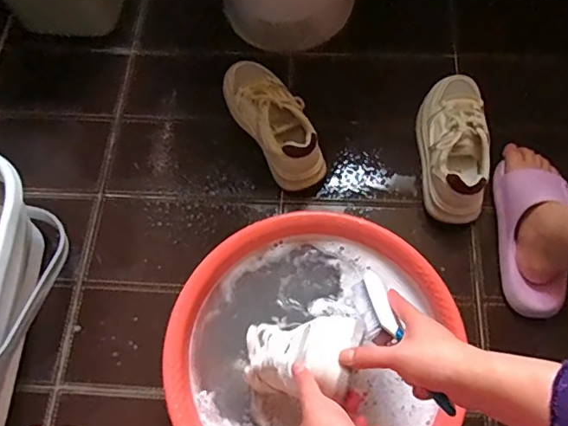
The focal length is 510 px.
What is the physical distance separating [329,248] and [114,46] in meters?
0.62

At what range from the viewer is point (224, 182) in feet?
2.78

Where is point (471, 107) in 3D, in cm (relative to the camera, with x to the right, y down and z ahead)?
(29.2, -16.4, 78.2)

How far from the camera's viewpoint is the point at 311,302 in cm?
67.5

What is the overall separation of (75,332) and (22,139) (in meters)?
0.43

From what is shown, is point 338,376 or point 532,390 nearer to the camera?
point 532,390

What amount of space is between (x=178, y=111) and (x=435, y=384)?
78.3 centimetres

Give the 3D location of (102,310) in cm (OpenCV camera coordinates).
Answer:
(-27.3, 14.7, 77.0)

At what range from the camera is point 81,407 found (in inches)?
28.02

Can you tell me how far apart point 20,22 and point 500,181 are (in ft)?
2.92

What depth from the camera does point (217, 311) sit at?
0.67 meters

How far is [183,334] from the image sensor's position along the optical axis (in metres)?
0.65

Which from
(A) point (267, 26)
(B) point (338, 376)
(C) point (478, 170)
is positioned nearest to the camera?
(B) point (338, 376)

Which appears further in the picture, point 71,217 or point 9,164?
point 71,217

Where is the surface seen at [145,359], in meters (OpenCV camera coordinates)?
(-0.201, 0.213, 0.744)

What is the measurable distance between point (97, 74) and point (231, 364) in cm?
65.7

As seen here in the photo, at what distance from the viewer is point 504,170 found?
0.81m

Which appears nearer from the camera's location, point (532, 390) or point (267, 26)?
point (532, 390)

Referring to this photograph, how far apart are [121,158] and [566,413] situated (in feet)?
2.44

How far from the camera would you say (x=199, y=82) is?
101.5 cm

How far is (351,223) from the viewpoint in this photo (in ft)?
2.23

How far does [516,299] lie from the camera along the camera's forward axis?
737mm

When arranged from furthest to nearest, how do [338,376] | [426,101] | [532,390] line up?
[426,101], [338,376], [532,390]
